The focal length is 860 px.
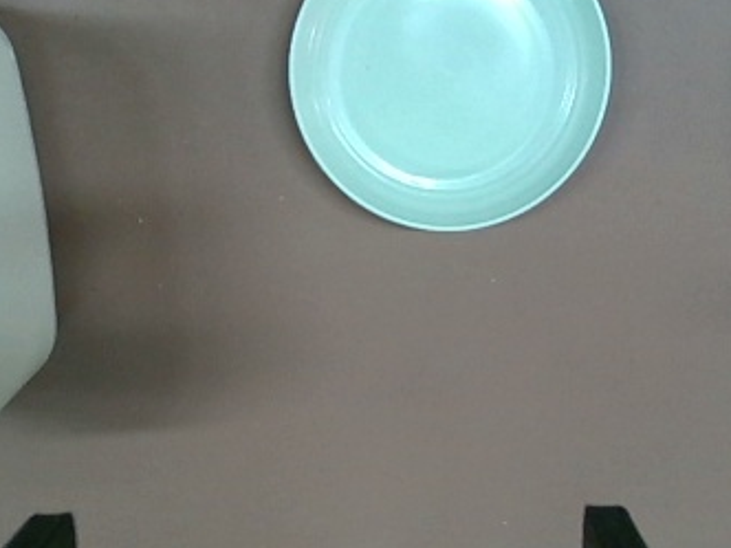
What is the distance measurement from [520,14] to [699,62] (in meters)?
0.125

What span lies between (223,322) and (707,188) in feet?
1.111

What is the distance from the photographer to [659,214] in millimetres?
569

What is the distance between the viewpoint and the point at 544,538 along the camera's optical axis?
0.631m

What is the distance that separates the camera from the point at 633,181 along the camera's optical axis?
1.844 feet

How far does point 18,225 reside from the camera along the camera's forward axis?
0.499 meters

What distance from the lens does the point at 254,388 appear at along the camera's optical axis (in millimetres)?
596

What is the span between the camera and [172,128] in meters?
0.548

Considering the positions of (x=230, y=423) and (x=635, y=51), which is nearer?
(x=635, y=51)

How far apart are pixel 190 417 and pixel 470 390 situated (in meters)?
0.194

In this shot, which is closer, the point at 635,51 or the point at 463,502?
the point at 635,51

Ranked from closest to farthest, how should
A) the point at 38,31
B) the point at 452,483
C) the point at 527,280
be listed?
1. the point at 38,31
2. the point at 527,280
3. the point at 452,483

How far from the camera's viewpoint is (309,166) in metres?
0.556

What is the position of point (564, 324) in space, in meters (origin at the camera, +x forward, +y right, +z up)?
(0.588, 0.137, -0.034)

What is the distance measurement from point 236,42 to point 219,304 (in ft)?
0.570

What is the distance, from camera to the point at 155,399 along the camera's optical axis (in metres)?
0.597

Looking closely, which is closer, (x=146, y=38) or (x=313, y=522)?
(x=146, y=38)

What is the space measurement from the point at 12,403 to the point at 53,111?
8.02 inches

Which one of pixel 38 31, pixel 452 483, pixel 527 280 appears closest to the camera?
pixel 38 31

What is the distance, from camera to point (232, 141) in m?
0.551

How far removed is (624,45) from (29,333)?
1.348 ft

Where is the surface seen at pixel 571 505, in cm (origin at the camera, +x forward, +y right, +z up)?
(62.5, 14.9, -16.6)

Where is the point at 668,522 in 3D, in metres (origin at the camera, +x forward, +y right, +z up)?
(0.630, 0.221, -0.181)
